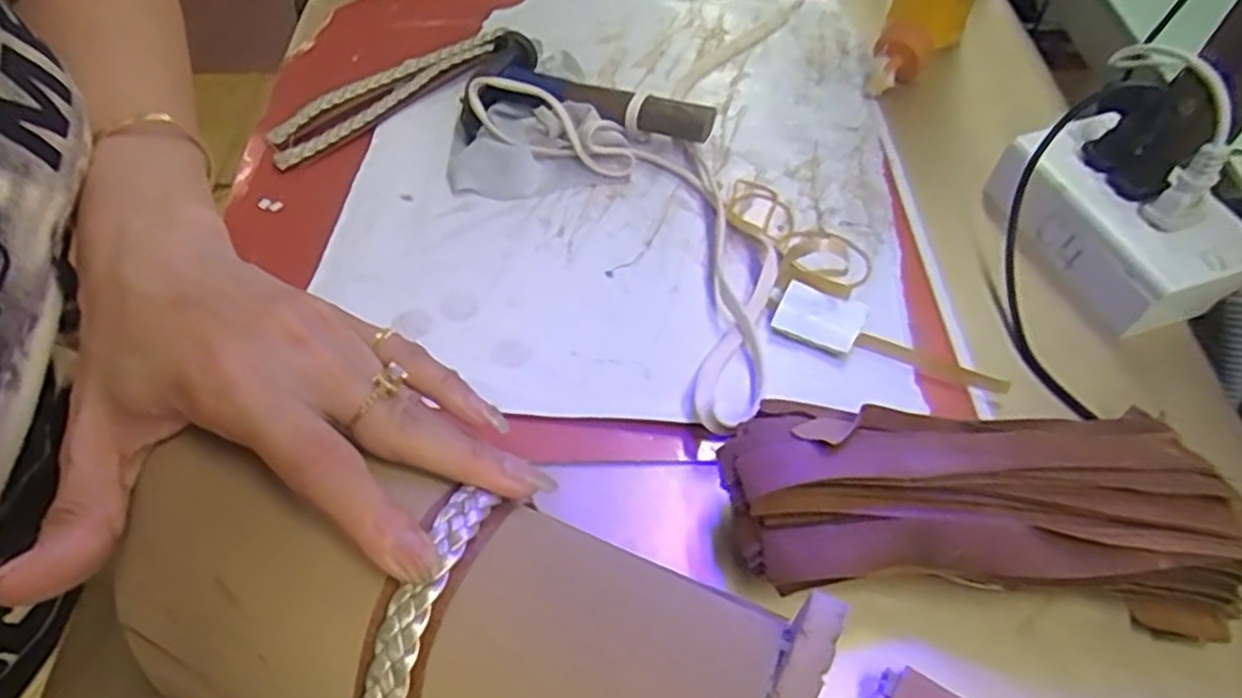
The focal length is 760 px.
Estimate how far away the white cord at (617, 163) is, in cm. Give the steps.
Endpoints: (480, 76), (745, 423)
Physical span ≈ 24.1 cm
Span in pixels = sqrt((745 - 480)^2 + (423 - 76)^2) = 437 px
Distance = focal length * physical span / span in pixels = 760 * 24.1 / 437 = 41.9 cm
